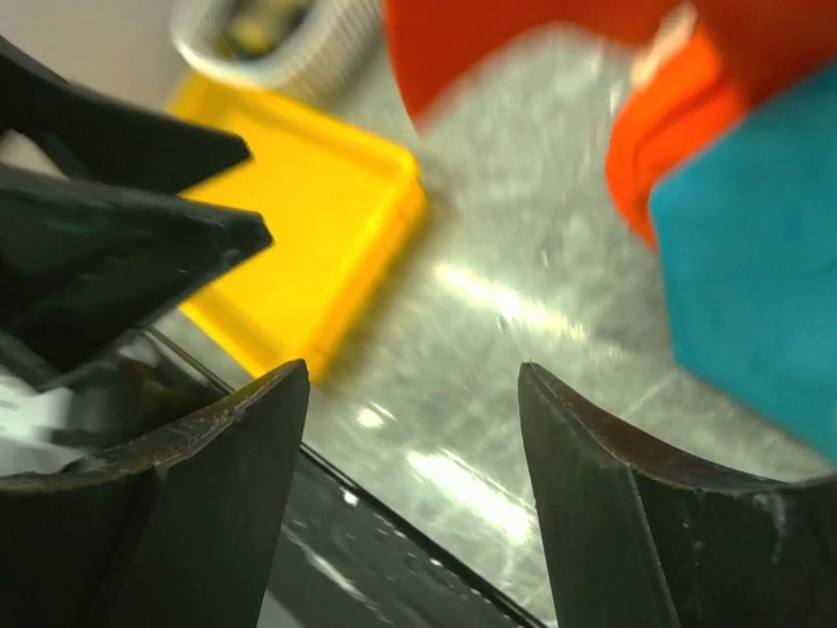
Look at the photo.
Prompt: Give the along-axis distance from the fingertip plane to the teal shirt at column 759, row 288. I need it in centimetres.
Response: 14.3 cm

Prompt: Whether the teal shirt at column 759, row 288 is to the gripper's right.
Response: Yes

